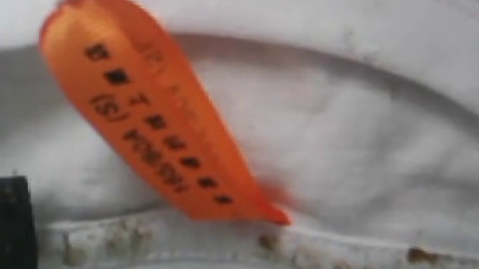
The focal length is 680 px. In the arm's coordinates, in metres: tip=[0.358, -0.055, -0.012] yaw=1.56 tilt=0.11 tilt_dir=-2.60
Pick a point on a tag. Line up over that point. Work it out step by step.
Tag: at (158, 119)
Where the gripper would land: (311, 218)
Offset right in the picture ~ -0.022 m
Offset up in the picture ~ 0.025 m
Picture right, in the arm's axes = (cos(yaw), sin(yaw)) = (cos(1.56), sin(1.56)) = (0.011, 1.000)
Picture up, in the arm's axes = (-sin(yaw), cos(yaw)) = (-1.000, 0.011)
Move = offset right * picture right + offset up * picture up = -0.022 * (0.011, 1.000) + 0.025 * (-1.000, 0.011) = (-0.025, -0.022) m
Target = tip + move = (0.358, -0.055) + (-0.025, -0.022) = (0.333, -0.077) m
Distance to move = sqrt((-0.025)**2 + (-0.022)**2) = 0.033 m
Lined up already (within 0.02 m)? 0.033 >= 0.02, so no
